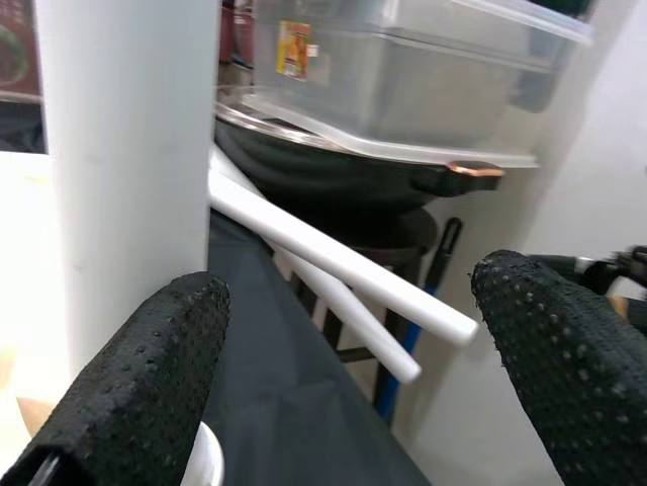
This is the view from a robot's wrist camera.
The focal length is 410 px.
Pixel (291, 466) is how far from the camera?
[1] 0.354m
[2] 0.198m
2
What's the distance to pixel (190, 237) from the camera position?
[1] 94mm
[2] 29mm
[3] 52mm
1
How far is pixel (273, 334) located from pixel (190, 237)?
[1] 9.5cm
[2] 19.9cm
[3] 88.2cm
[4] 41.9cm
2
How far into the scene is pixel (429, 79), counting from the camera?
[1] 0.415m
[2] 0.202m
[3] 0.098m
1
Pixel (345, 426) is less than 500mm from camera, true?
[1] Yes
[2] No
1
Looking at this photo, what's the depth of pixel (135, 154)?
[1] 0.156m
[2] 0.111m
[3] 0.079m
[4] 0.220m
3
